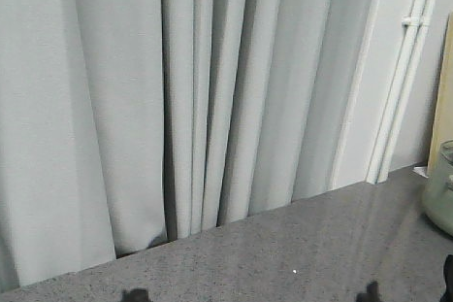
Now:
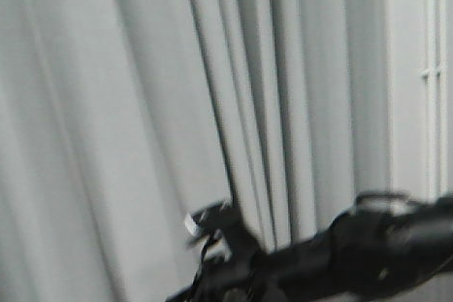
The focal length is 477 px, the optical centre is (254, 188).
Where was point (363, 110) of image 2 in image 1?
[333, 48]
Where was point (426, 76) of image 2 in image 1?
[407, 25]
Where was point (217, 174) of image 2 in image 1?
[152, 89]
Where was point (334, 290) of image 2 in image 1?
moved
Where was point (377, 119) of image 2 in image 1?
[346, 63]
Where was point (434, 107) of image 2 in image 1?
[405, 62]
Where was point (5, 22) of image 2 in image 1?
out of view
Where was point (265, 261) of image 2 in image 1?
moved
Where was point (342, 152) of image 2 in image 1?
[301, 93]
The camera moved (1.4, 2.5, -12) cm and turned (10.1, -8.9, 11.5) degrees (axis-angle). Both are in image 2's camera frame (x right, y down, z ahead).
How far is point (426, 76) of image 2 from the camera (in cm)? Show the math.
In image 1: (407, 25)
Lens distortion: small
Corrected for the turn = (407, 25) rotated by (-10.1, 8.9, -11.5) degrees = (455, 73)
Shift in x = 455 - 426 = 29 px
Pixels from centre = 455 - 254 = 201 px
Depth = (focal length · move right - pixels from centre · move ahead) / shift = (477 · 1.4 - 201 · (-12)) / 29 = (667.8 - (-2412)) / 29 = 3079.8 / 29 = 106.2 cm
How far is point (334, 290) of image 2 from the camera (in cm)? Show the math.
In image 1: it moved, so can't triangulate
Depth ≈ 37.7 cm
